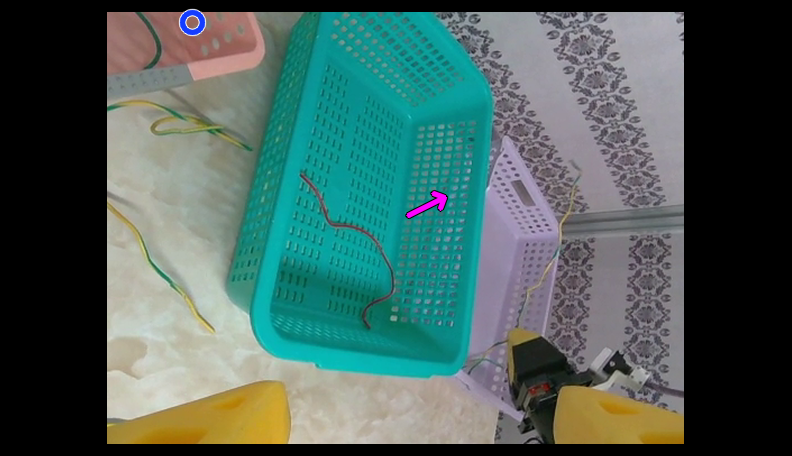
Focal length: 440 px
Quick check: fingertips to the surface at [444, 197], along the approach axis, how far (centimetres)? approximately 42.9 centimetres
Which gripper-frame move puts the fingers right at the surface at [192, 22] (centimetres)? 17.7 centimetres left / 7.8 centimetres up / 30.5 centimetres forward
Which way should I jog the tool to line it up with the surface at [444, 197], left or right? right
